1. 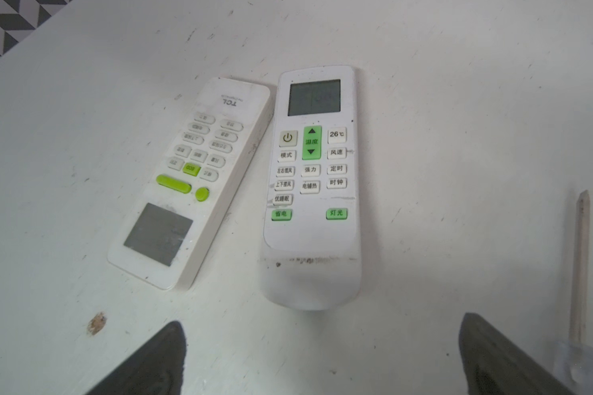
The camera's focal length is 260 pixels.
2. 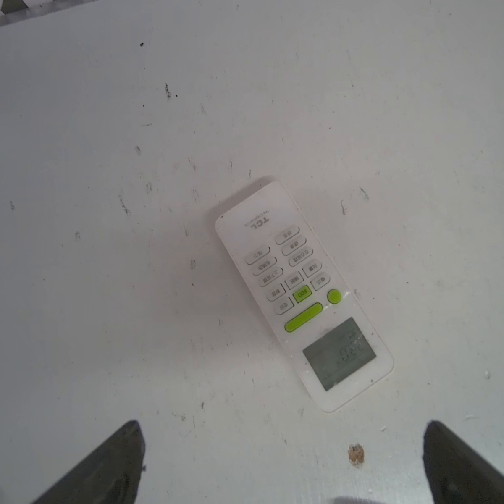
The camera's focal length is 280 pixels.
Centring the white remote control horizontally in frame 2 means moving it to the left.
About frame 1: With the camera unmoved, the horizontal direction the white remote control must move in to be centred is right.
